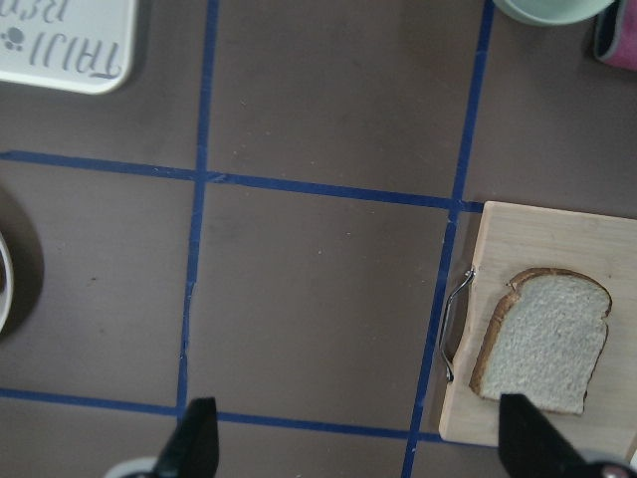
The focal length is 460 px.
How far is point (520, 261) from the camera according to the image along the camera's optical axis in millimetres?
417

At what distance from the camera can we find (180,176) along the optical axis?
416 mm

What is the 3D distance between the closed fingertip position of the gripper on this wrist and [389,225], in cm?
27.8

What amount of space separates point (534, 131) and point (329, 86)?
0.18 m

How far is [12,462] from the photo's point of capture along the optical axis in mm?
465

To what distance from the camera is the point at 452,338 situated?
44.2cm

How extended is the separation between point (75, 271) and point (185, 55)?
22.3cm

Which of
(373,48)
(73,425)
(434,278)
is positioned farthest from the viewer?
(73,425)

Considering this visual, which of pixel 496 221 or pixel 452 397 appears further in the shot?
pixel 452 397

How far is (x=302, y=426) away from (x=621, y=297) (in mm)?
329

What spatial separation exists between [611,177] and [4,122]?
1.787ft

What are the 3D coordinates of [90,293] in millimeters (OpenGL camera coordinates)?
(-217, -50, -437)

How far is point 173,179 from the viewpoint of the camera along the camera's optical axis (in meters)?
0.42

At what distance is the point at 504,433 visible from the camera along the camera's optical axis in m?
0.14

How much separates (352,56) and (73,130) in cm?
25.5

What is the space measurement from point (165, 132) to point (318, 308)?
21.1cm

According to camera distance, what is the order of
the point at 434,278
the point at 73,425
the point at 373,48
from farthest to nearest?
1. the point at 73,425
2. the point at 434,278
3. the point at 373,48

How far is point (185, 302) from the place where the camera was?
17.25 inches

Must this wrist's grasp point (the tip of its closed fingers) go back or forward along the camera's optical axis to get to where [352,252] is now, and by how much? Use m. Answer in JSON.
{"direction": "forward", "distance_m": 0.268}

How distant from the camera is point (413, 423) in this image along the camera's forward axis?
1.513ft

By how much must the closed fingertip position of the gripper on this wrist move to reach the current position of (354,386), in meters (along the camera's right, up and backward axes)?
(0.022, -0.086, -0.293)

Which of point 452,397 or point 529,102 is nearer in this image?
point 529,102

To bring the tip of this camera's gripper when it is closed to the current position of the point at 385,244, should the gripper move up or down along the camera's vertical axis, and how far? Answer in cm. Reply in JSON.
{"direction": "up", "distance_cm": 5.4}

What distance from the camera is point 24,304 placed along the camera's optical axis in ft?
1.44

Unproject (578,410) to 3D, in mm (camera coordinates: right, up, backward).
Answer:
(241, -158, -429)

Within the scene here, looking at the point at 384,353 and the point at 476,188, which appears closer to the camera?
the point at 476,188

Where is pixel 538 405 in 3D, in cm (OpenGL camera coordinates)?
(20.3, -15.3, -42.9)
